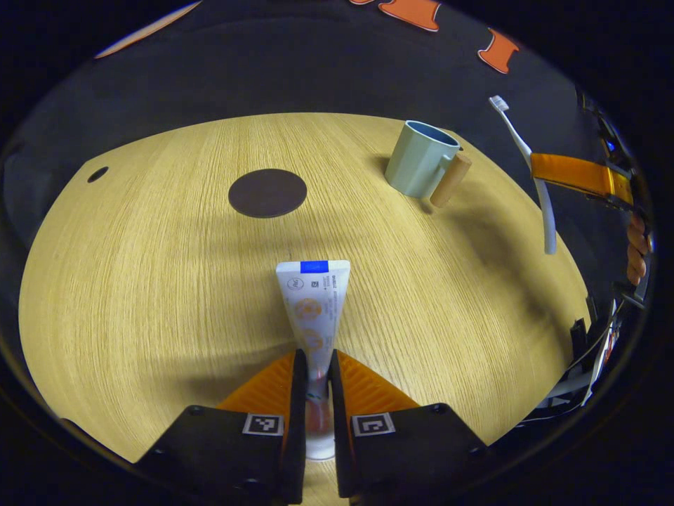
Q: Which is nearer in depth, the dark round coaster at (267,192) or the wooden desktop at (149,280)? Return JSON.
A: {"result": "wooden desktop"}
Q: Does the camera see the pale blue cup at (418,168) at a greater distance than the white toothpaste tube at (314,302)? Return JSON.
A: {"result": true}
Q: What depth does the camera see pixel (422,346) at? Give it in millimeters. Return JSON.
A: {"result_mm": 197}
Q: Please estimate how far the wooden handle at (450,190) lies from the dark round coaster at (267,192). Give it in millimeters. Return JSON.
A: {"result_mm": 248}
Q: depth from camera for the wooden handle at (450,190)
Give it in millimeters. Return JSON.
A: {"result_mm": 267}
